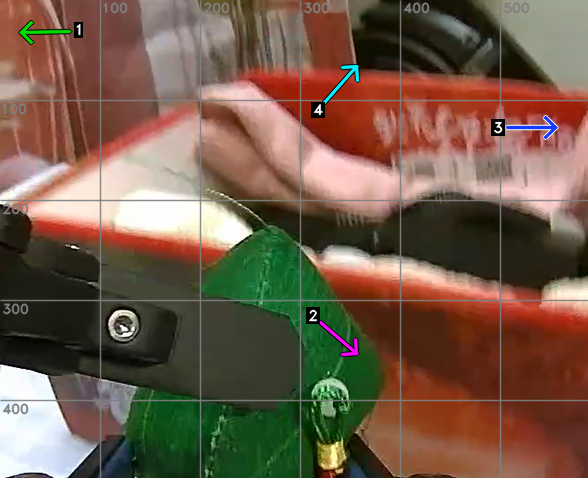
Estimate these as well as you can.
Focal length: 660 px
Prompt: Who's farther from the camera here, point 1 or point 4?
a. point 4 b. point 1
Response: a

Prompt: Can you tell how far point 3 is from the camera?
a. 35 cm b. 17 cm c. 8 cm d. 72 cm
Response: a

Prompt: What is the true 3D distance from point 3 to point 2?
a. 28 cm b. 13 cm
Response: a

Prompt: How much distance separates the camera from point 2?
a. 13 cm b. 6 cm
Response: a

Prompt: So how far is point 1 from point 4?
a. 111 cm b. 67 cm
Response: b

